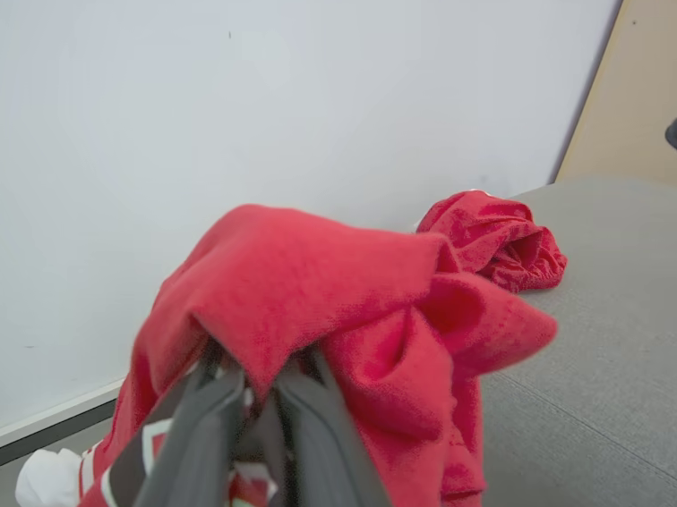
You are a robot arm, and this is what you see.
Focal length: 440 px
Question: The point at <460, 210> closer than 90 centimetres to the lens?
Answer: Yep

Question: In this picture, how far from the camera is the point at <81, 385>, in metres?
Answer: Close to 0.613 metres.

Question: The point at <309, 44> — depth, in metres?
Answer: Depth: 0.706 metres.

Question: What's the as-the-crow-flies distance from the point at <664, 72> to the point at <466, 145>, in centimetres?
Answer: That's roughly 66.6 centimetres.

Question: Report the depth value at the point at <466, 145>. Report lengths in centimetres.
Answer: 119.1 centimetres, roughly.

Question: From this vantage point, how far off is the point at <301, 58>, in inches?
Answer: Maybe 27.8 inches.

